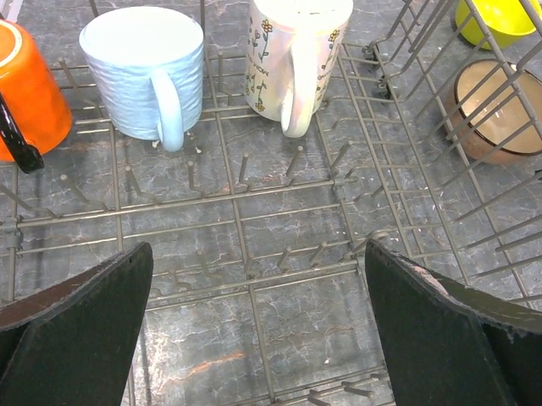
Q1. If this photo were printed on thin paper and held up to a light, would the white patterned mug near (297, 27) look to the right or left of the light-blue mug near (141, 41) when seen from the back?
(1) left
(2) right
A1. 1

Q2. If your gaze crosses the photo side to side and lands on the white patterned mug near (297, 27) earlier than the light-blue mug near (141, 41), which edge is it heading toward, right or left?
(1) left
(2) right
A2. 1

